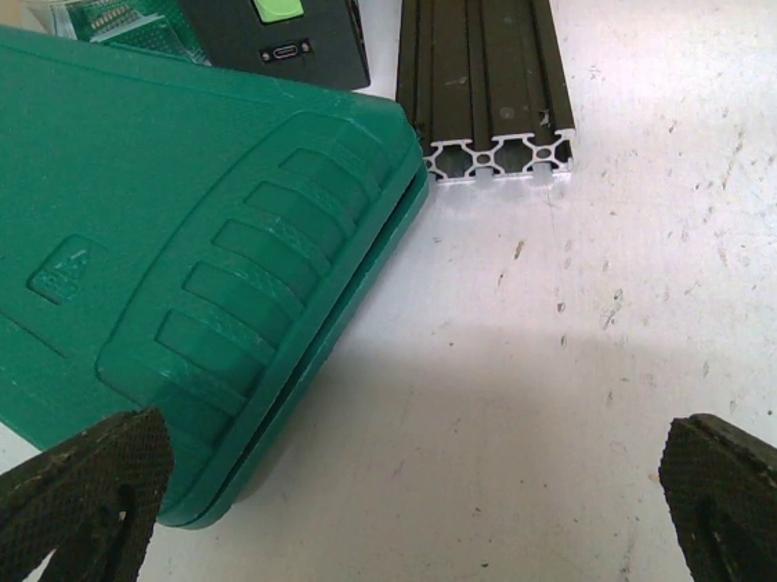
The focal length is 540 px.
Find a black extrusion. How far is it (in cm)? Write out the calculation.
Pixel: (483, 87)
Edges: (399, 57), (556, 44)
Size in pixels = √((556 - 399)² + (57 - 44)²) = 158 px
Physical size ≈ 5.9 cm
Depth = focal length × physical size / size in pixels = 540 × 5.9 / 158 = 20.2 cm
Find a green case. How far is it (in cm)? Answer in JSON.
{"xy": [181, 226], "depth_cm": 13.6}
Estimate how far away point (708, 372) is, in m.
0.14
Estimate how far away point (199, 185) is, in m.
0.14
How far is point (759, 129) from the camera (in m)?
0.18
